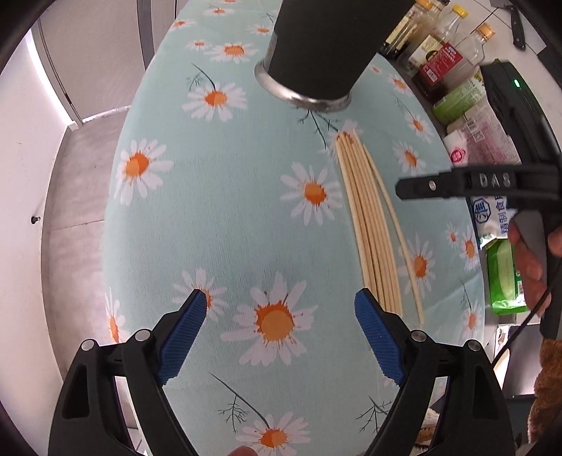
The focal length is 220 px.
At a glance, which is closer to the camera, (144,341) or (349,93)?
(144,341)

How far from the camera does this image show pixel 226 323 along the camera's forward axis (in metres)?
0.133

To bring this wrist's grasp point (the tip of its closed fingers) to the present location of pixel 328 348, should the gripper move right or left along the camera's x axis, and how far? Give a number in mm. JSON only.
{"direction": "right", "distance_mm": 35}

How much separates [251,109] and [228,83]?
0.049m

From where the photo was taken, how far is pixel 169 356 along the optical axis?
0.067 metres

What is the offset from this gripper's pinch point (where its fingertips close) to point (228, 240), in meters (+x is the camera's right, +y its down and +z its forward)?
(-0.037, -0.031, 0.016)

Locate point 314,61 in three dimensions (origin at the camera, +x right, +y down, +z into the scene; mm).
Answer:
(29, -155, 147)

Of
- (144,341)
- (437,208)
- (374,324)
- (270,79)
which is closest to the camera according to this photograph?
(144,341)

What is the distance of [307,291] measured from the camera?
0.153 metres

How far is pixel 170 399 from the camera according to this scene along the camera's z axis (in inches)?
4.17

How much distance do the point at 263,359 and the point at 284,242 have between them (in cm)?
8.5

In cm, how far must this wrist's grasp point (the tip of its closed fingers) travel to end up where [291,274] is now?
2.4

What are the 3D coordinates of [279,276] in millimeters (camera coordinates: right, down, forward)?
(-2, 29, 150)

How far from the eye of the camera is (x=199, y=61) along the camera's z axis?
0.181m

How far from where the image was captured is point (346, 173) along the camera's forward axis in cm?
18.4

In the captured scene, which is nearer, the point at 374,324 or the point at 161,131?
the point at 374,324

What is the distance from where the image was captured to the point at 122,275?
12.0 cm

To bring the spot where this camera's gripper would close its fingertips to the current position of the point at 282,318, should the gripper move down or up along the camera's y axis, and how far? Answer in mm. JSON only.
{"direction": "down", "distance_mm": 23}

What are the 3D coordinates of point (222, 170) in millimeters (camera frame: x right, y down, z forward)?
(-46, -50, 157)

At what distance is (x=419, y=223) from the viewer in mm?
202

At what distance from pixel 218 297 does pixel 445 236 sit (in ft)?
0.849

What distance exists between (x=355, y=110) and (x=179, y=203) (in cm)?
21.8

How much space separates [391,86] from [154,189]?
0.381 metres

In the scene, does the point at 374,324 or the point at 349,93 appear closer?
the point at 374,324

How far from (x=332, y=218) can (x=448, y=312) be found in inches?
7.44

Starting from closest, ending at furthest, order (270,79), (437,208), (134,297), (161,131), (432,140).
(134,297)
(161,131)
(270,79)
(437,208)
(432,140)

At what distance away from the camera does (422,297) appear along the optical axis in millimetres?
181
